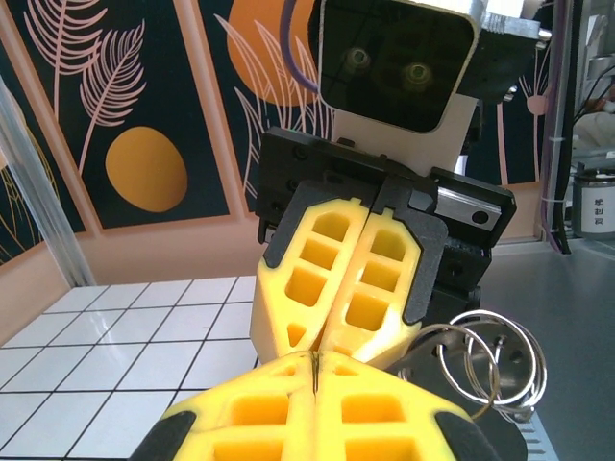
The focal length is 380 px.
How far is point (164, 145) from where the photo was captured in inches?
29.62

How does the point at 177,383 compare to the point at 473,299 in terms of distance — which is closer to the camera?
the point at 473,299

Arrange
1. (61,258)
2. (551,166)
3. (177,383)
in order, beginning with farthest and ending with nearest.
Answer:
1. (61,258)
2. (551,166)
3. (177,383)

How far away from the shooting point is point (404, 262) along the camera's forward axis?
4.72 inches

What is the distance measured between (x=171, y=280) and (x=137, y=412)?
16.49 inches

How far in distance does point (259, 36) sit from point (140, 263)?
556mm

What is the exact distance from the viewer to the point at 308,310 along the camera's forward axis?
0.109 m

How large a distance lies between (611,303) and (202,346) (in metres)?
0.600

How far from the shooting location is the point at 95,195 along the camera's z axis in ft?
2.692

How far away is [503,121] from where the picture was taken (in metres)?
0.646

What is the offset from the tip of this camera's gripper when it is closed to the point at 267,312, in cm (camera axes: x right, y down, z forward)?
(-1.2, -1.1, 1.5)

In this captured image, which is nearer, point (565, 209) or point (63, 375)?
point (63, 375)

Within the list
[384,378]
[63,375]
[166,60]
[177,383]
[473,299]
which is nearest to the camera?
[384,378]

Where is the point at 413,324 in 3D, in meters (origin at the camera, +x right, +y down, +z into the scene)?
(0.031, 0.026, 0.109)

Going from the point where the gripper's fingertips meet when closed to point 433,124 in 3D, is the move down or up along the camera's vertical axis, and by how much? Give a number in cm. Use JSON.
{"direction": "up", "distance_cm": 7.0}

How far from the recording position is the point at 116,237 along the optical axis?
858 millimetres

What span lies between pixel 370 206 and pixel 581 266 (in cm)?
65.1

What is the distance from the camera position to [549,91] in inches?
23.99

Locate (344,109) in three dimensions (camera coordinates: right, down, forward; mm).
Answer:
(14, -43, 133)

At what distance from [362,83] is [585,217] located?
2.347ft

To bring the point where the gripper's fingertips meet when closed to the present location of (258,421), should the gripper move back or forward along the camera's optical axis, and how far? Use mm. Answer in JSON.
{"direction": "back", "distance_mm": 20}

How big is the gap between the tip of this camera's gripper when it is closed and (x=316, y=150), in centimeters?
8.4

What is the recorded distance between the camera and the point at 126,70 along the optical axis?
700mm

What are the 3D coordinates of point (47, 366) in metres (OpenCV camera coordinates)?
(-0.415, 0.215, 0.605)

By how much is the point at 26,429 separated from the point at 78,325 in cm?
23.7

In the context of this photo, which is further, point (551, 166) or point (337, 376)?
point (551, 166)

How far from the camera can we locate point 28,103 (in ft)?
2.456
